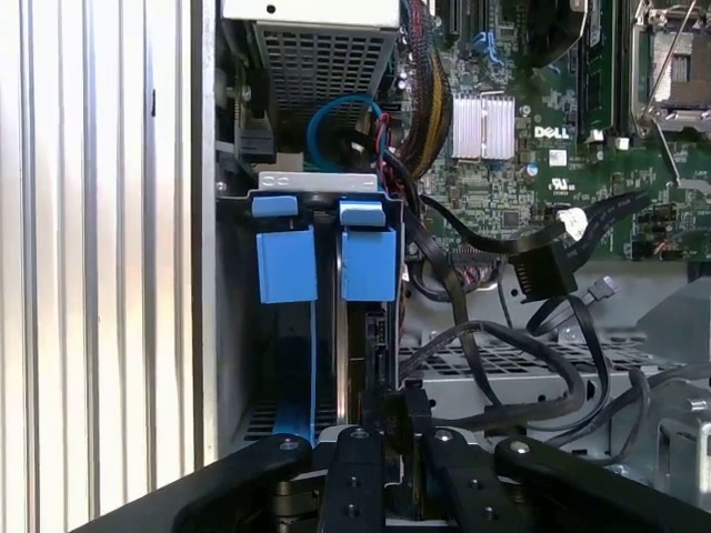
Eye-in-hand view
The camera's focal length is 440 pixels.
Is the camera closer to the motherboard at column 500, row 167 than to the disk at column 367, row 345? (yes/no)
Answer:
No
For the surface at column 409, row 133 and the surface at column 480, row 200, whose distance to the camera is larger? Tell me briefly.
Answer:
It would be the surface at column 480, row 200.
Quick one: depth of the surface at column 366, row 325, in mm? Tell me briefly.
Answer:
I'd say 171mm.
